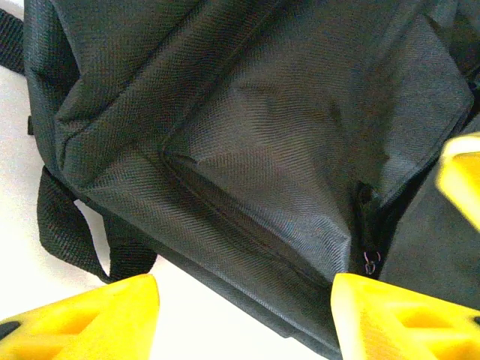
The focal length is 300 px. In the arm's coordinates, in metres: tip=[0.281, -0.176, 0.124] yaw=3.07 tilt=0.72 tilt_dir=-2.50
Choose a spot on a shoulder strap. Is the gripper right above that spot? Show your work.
Shoulder strap: pixel (64, 232)
Going straight down, the gripper lands at: (196, 262)
Gap right in the image: about -0.048 m
Gap up in the image: about 0.015 m
Image right, in the arm's axes = (cos(yaw), sin(yaw)) = (cos(3.07), sin(3.07)) = (-0.997, 0.072)
Image up, in the arm's axes = (-sin(yaw), cos(yaw)) = (-0.072, -0.997)
Move = gap right * image right + gap up * image up = -0.048 * (-0.997, 0.072) + 0.015 * (-0.072, -0.997) = (0.047, -0.018) m
New position = tip + move = (0.281, -0.176) + (0.047, -0.018) = (0.328, -0.194) m
Distance to move = sqrt(0.047^2 + (-0.018)^2) = 0.050 m
Lined up (within 0.02 m)? 0.050 >= 0.02, so no
